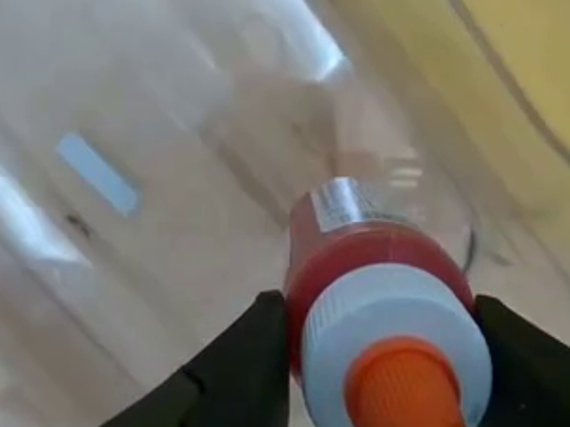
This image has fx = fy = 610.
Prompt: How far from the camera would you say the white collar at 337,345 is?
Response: Somewhere near 0.083 m.

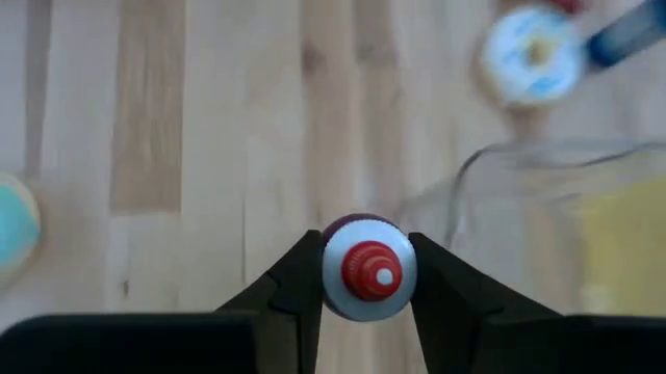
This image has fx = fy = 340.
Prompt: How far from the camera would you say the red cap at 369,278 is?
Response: Somewhere near 0.084 m.

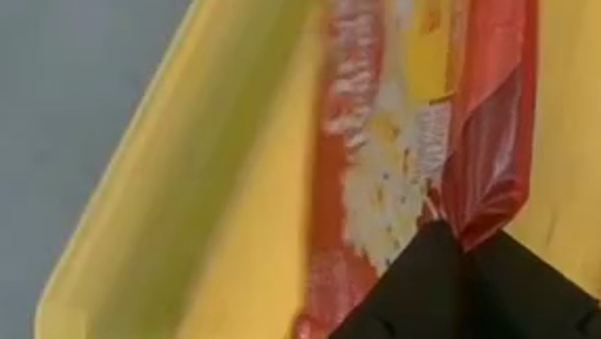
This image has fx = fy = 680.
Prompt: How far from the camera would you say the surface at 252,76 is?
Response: Somewhere near 0.271 m.

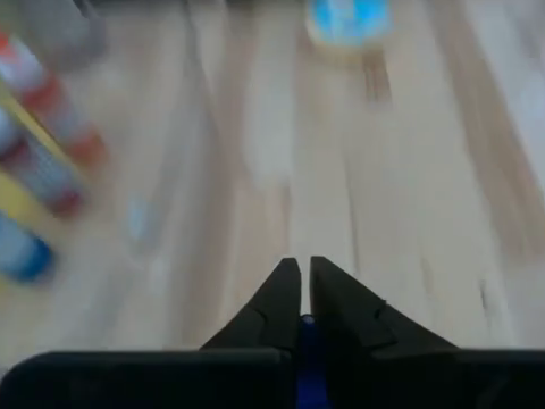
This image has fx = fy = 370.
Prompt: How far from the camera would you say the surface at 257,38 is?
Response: Somewhere near 0.426 m.

